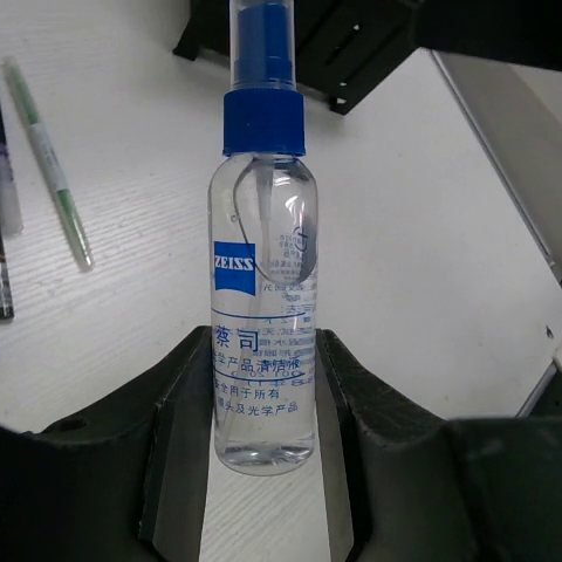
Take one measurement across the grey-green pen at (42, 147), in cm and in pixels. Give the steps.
Physical span ≈ 15.4 cm
Edges: (8, 58), (90, 268)
Span in the image = √((90 − 8)² + (268 − 58)²) = 225 px
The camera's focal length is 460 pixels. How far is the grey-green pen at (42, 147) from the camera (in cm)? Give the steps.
Distance = focal length × physical span ÷ span in the image = 460 × 15.4 ÷ 225 = 31.5 cm
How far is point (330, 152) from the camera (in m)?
0.454
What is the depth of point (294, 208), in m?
0.118
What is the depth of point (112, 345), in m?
0.289
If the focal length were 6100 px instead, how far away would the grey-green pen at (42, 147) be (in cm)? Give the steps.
Distance = focal length × physical span ÷ span in the image = 6100 × 15.4 ÷ 225 = 417.5 cm
